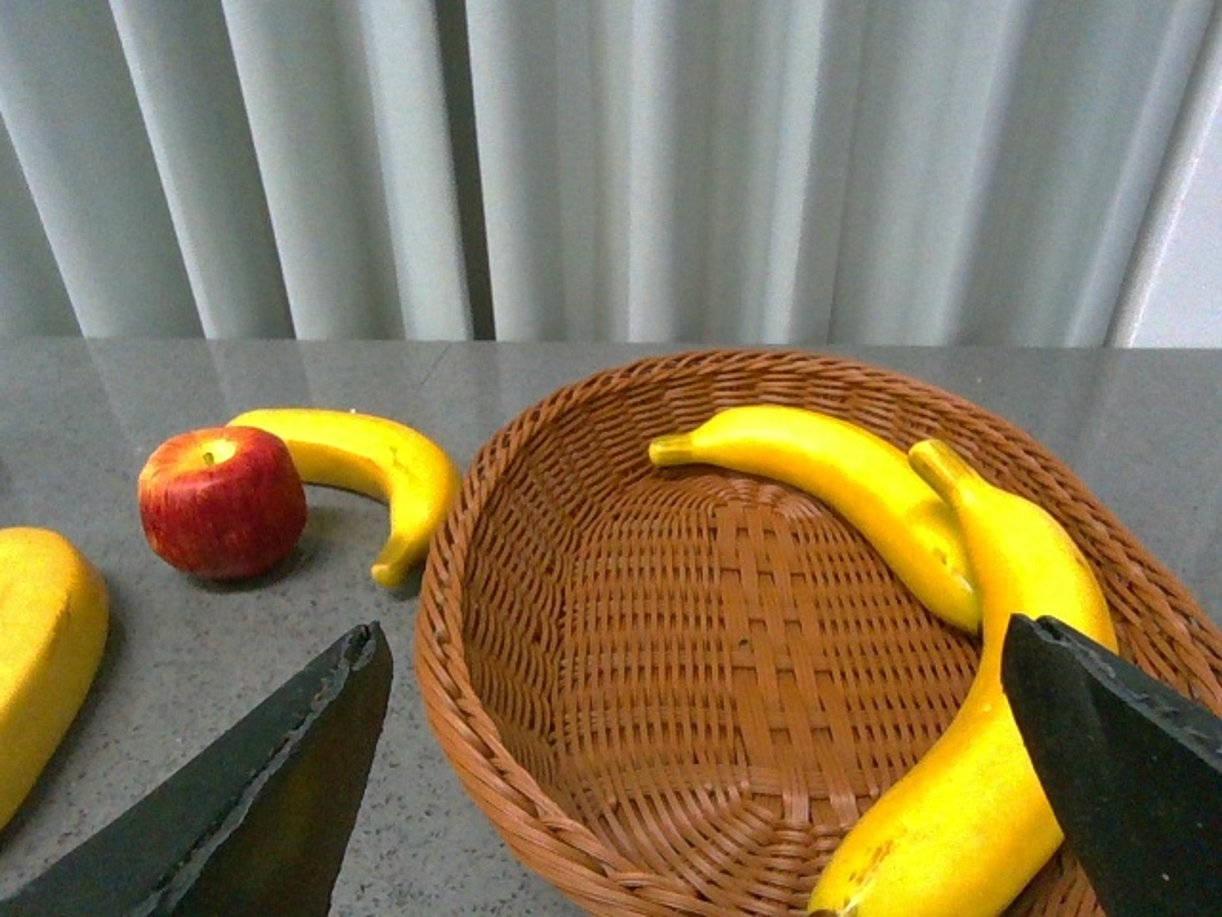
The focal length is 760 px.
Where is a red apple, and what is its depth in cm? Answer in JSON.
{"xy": [218, 488], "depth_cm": 33.3}
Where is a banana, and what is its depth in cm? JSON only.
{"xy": [375, 457], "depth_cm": 39.5}
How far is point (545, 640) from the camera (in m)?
0.303
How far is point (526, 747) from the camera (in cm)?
23.8
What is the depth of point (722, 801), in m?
0.244
